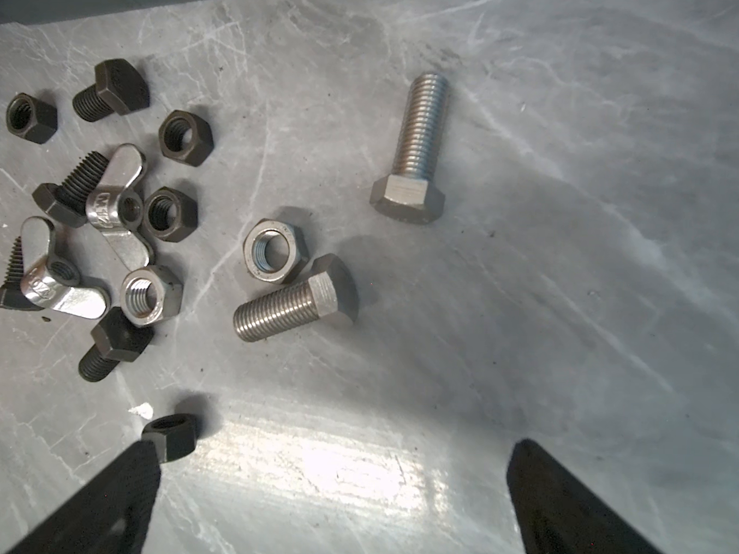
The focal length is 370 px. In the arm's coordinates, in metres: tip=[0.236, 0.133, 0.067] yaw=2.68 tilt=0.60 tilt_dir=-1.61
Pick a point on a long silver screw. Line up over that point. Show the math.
Long silver screw: pixel (407, 199)
Going straight down, the gripper lands at: (366, 394)
Offset right in the image ≈ 0.019 m
Offset up in the image ≈ 0.069 m
Image right, in the arm's axes = (cos(yaw), sin(yaw)) = (cos(2.68), sin(2.68)) = (-0.895, 0.445)
Image up, in the arm's axes = (-sin(yaw), cos(yaw)) = (-0.445, -0.895)
Move = offset right × image right + offset up × image up = 0.019 × (-0.895, 0.445) + 0.069 × (-0.445, -0.895) = (-0.048, -0.053) m
Goal = tip + move = (0.236, 0.133) + (-0.048, -0.053) = (0.188, 0.080) m
Distance to move = √((-0.048)² + (-0.053)²) = 0.072 m
Lined up before the move (within 0.02 m)? 0.072 ≥ 0.02, so no
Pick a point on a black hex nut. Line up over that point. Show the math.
Black hex nut: pixel (29, 113)
Going straight down, the gripper lands at: (366, 394)
Offset right in the image ≈ -0.182 m
Offset up in the image ≈ 0.127 m
Image right, in the arm's axes = (cos(yaw), sin(yaw)) = (cos(2.68), sin(2.68)) = (-0.895, 0.445)
Image up, in the arm's axes = (-sin(yaw), cos(yaw)) = (-0.445, -0.895)
Move = offset right × image right + offset up × image up = -0.182 × (-0.895, 0.445) + 0.127 × (-0.445, -0.895) = (0.106, -0.195) m
Goal = tip + move = (0.236, 0.133) + (0.106, -0.195) = (0.342, -0.062) m
Distance to move = √(0.106² + (-0.195)²) = 0.222 m
Lined up before the move (within 0.02 m)? 0.222 ≥ 0.02, so no
